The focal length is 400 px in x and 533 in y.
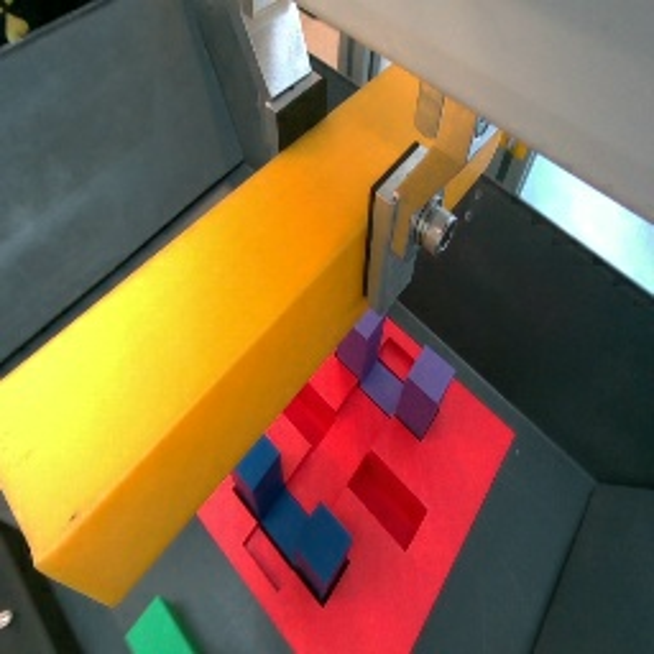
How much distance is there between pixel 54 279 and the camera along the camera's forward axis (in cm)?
46.9

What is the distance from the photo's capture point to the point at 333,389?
15.12 inches

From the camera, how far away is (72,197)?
1.560ft

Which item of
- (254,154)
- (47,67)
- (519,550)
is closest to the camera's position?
(519,550)

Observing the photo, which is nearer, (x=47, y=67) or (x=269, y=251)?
(x=269, y=251)

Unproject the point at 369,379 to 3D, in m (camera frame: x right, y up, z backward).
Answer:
(0.049, -0.039, -0.399)

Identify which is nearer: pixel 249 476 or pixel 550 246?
pixel 249 476

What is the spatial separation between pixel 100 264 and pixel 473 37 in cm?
52.5

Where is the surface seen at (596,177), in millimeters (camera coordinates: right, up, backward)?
(43, 17, -62)

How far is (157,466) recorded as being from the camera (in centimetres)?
9.4

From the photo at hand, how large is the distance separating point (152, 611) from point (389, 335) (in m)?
0.279

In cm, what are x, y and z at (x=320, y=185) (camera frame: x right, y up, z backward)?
(0.0, 3.6, -13.5)

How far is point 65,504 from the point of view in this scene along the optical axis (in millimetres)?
84

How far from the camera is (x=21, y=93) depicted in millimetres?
443

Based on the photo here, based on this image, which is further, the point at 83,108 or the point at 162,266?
the point at 83,108

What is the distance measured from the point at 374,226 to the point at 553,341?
1.051 feet

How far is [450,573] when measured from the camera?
36.9 cm

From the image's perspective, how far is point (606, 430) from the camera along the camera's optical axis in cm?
37.3

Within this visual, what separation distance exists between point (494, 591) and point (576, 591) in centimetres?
6.7

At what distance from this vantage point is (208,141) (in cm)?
56.3

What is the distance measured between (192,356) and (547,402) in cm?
40.8

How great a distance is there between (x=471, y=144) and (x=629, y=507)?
393 mm

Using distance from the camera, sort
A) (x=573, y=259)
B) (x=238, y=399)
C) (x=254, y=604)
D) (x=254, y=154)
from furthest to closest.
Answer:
(x=254, y=154) → (x=254, y=604) → (x=573, y=259) → (x=238, y=399)
